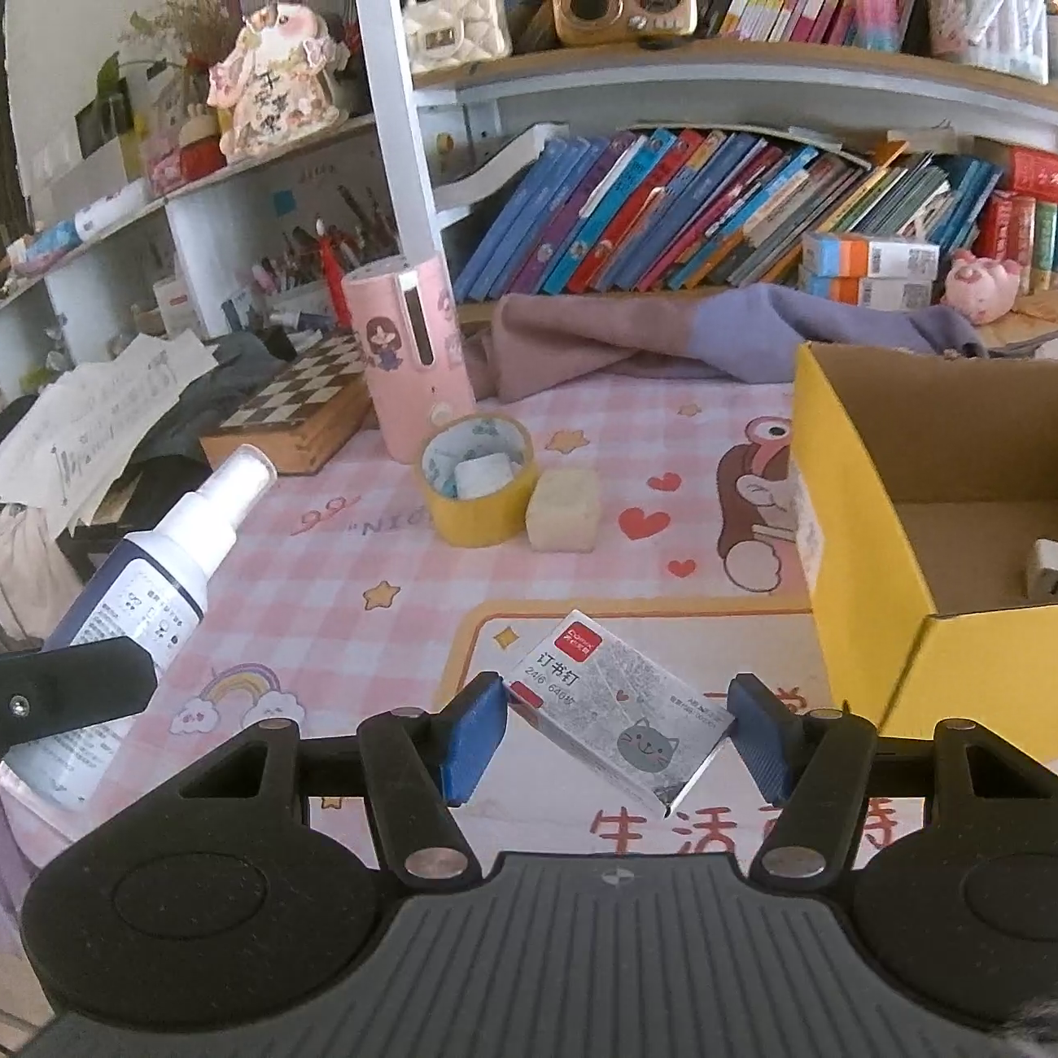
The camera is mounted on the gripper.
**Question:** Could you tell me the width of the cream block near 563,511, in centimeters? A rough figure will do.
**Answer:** Somewhere near 5 cm.

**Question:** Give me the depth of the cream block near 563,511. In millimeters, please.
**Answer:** Approximately 374 mm.

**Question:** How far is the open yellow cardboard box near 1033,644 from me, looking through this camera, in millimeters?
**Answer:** It's about 170 mm away.

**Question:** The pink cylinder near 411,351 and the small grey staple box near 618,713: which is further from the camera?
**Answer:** That would be the pink cylinder.

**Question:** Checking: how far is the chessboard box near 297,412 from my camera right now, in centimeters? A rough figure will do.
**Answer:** I'd estimate 50 cm.

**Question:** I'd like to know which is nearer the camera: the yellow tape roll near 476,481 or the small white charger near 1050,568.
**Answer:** The small white charger, it seems.

